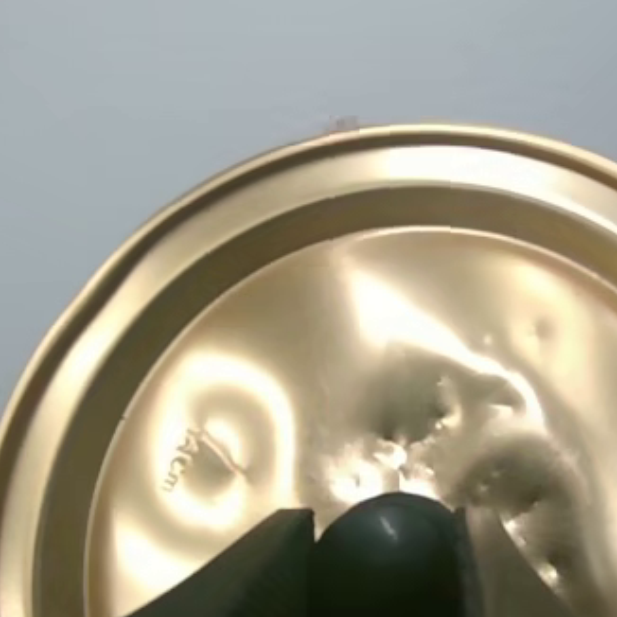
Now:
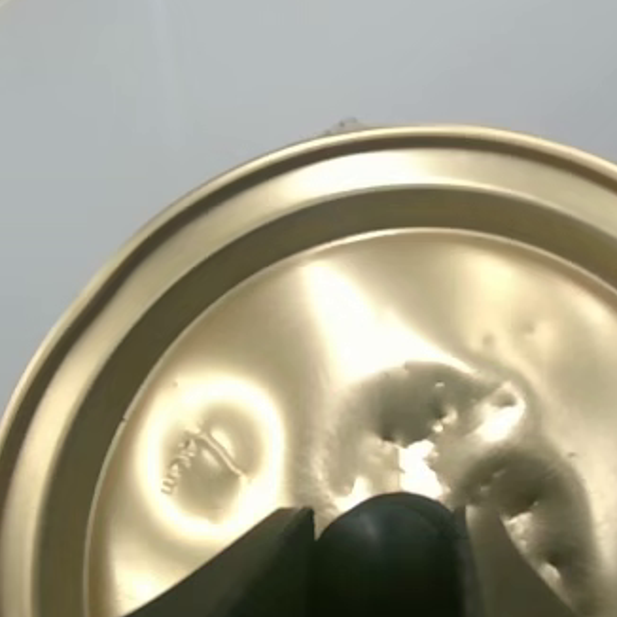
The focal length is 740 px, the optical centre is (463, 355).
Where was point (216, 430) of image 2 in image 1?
moved
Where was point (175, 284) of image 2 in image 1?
moved
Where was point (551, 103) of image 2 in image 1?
[368, 39]
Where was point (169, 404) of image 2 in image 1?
moved
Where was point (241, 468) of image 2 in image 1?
moved
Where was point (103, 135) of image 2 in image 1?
out of view
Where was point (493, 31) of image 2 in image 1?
out of view
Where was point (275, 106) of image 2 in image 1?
out of view
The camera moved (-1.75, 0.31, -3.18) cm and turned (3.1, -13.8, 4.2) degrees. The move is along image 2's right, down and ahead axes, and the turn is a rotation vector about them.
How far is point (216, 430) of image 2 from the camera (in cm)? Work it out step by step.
Same point in image 1: it moved, so can't triangulate
Estimated depth ≈ 14.6 cm
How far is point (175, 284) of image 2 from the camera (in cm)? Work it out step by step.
Same point in image 1: it moved, so can't triangulate
Estimated depth ≈ 14.5 cm
